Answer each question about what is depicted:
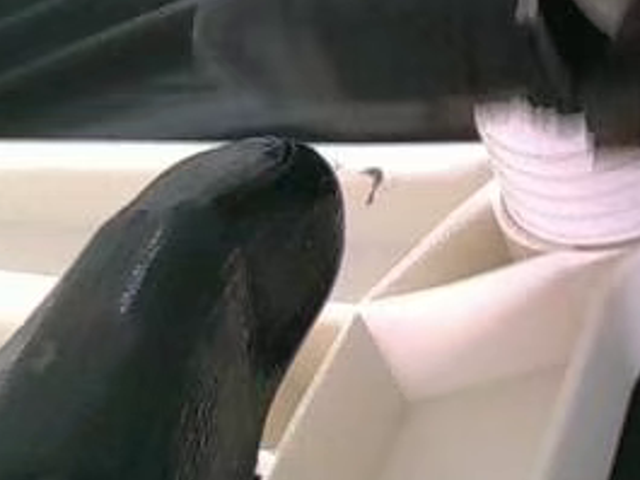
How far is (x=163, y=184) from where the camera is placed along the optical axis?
90 millimetres

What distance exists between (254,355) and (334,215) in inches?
0.88

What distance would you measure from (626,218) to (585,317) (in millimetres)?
25

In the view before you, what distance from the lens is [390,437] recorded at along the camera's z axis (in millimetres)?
232

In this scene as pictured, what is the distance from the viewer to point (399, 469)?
0.748 ft

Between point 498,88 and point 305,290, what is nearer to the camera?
point 305,290

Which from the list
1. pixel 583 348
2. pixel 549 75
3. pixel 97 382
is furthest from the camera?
pixel 583 348

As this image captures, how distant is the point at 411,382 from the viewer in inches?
9.20

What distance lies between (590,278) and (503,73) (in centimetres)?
8.6

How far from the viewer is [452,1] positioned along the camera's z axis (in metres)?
0.149

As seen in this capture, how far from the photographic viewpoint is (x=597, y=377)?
21.4 cm

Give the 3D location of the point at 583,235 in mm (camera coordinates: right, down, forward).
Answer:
(61, -1, 223)

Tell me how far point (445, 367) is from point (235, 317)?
0.161 meters

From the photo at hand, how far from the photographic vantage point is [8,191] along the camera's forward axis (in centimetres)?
34.7

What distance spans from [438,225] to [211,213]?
19.8cm

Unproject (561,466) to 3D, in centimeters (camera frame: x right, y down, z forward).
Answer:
(4.9, 4.6, 19.8)

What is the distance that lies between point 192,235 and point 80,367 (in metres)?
0.014

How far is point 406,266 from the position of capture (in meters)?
0.244

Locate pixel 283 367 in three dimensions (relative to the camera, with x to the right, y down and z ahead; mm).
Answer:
(-3, 11, 91)

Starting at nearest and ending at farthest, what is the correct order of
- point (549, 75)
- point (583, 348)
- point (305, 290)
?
1. point (305, 290)
2. point (549, 75)
3. point (583, 348)

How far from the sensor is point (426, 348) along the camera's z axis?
0.232m
